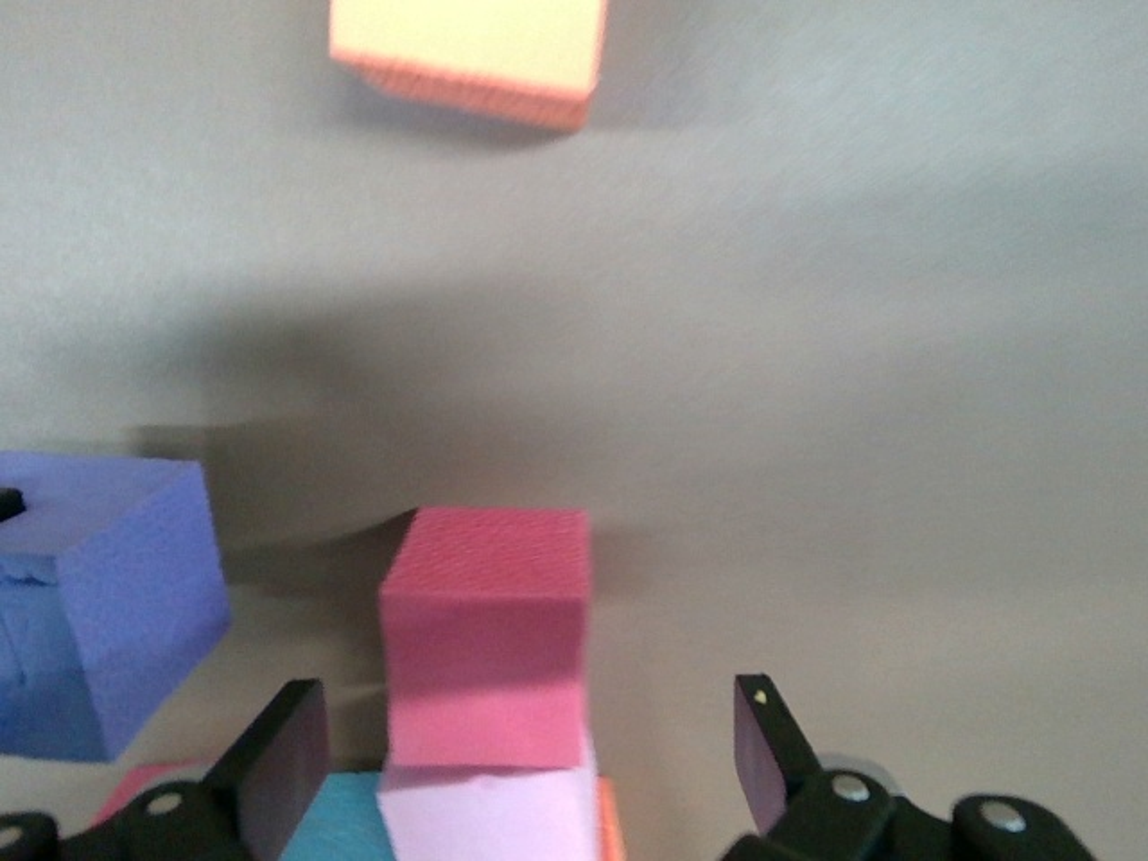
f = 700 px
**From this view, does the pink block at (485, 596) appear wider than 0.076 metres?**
nope

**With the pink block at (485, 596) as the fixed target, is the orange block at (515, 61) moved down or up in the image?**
down

